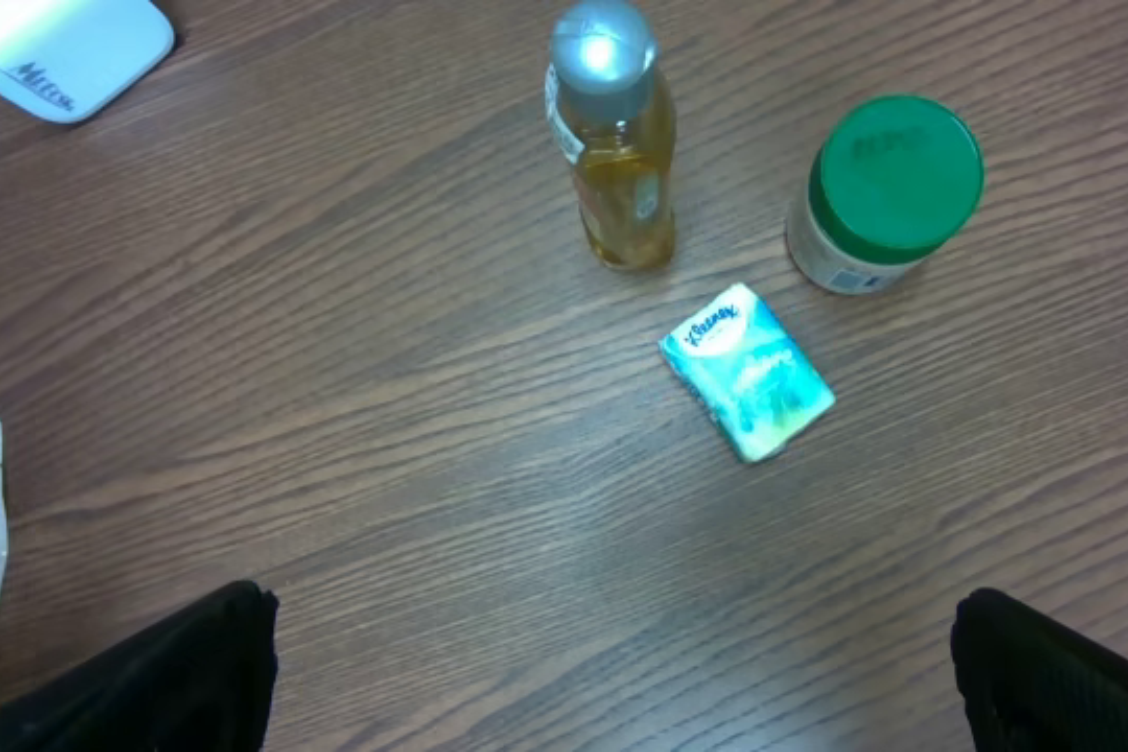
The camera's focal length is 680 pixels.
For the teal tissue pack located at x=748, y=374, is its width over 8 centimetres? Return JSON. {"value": false}
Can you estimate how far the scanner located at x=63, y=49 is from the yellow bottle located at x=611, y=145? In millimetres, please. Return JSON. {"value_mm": 322}
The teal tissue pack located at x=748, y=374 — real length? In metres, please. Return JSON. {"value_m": 0.074}
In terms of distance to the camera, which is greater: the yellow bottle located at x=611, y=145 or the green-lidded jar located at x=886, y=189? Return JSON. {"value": "green-lidded jar"}
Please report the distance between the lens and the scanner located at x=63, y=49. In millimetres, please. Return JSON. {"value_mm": 346}
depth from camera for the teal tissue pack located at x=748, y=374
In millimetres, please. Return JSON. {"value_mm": 320}
